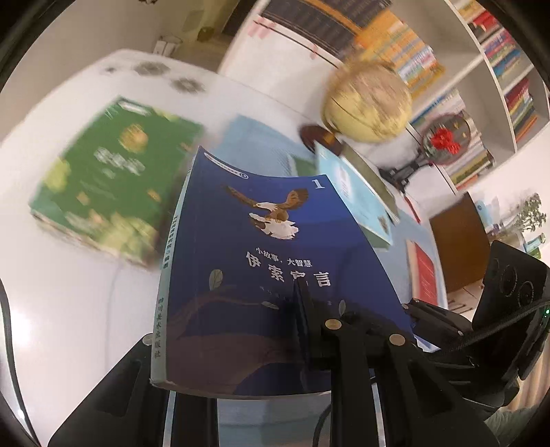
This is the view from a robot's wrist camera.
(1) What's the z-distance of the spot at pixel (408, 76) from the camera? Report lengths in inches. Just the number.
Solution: 14.8
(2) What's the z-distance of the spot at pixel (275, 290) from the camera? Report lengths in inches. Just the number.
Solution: 4.7
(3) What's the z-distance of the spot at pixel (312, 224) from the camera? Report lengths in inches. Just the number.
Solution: 7.0
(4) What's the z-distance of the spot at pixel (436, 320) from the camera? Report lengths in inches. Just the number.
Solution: 4.6
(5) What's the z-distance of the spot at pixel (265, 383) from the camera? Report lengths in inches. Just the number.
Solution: 2.9
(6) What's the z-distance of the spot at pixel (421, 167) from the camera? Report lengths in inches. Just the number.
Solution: 22.0
